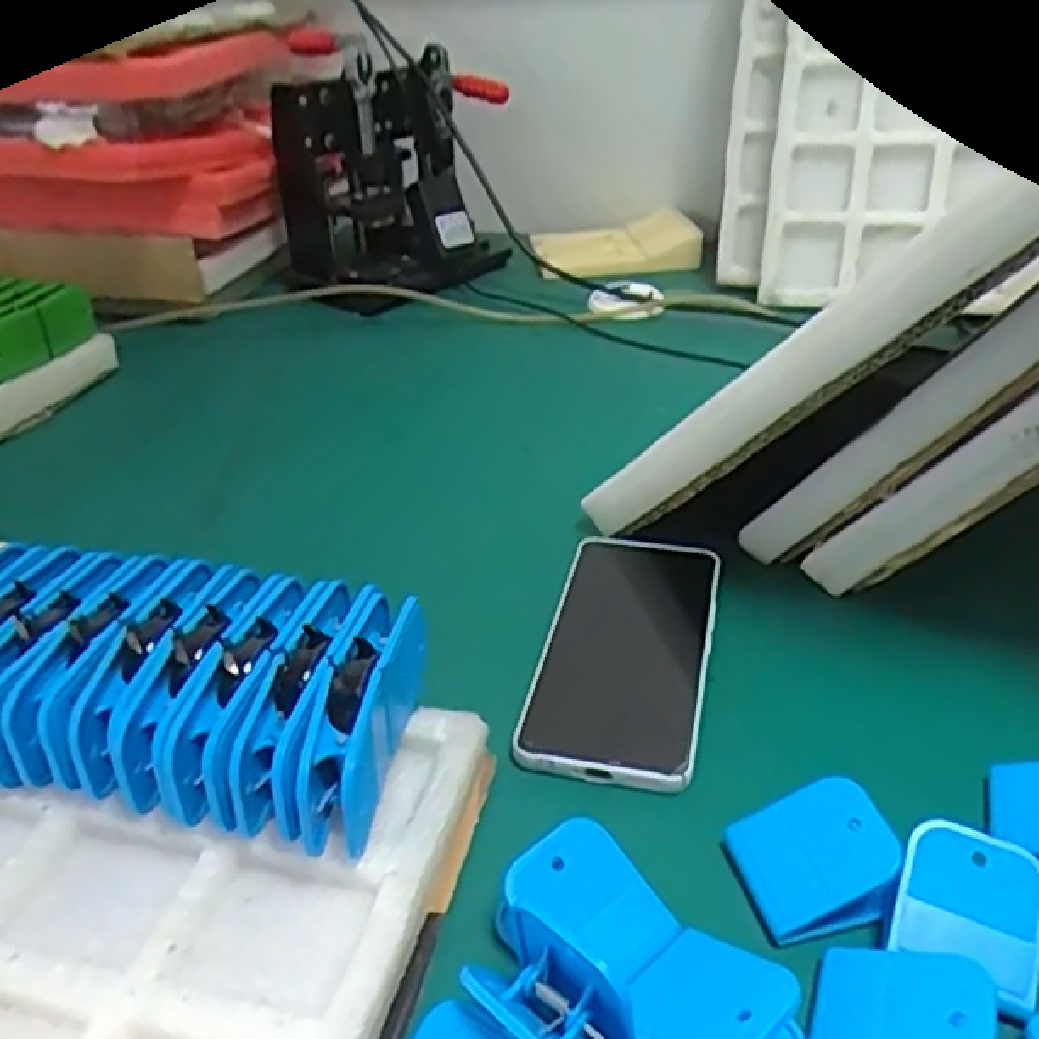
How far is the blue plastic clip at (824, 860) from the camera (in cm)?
35.2
